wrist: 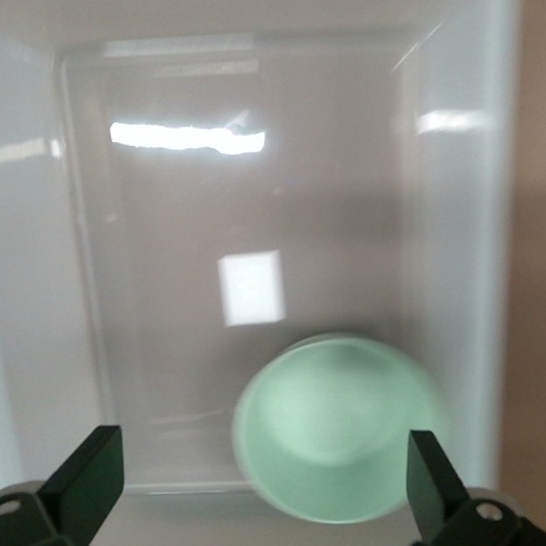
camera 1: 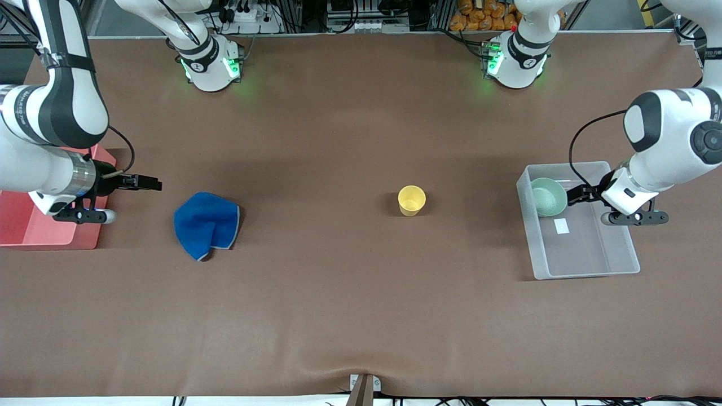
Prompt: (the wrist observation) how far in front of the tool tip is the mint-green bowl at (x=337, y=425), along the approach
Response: 16.3 cm

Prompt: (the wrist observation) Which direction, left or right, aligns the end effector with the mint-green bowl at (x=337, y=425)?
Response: right

